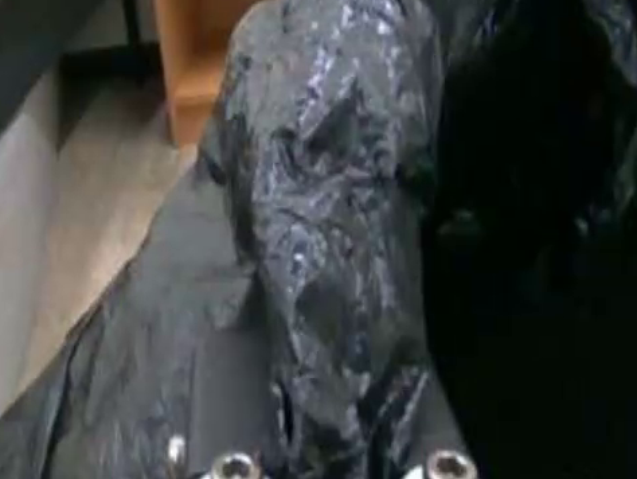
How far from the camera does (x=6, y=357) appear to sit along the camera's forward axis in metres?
0.629

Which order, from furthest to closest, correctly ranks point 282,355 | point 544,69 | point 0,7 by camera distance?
point 0,7 > point 544,69 > point 282,355

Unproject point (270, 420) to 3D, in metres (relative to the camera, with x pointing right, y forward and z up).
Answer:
(-0.007, 0.100, -0.021)

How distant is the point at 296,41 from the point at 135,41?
51.13 inches

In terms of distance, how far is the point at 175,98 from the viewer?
1069mm

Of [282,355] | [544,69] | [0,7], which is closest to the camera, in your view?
[282,355]

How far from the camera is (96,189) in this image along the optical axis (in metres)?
1.000

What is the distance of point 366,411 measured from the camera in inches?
4.00

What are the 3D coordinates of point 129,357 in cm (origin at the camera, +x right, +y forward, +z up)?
(-3.5, 11.9, -1.6)

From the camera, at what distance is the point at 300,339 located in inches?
4.05

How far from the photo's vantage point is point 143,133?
1.134m

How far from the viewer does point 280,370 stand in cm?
10.3

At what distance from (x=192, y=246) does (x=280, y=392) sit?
0.038 meters

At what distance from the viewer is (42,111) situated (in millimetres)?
899

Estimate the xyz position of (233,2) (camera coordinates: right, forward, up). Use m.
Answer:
(-0.169, 1.297, 0.343)

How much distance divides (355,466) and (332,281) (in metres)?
0.023

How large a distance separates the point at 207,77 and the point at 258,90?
1021mm

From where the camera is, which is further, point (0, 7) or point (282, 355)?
point (0, 7)

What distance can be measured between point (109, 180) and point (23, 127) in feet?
0.860

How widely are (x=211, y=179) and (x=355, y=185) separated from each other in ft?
0.123

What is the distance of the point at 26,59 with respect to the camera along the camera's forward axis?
2.457ft

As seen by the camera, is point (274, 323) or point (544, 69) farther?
point (544, 69)
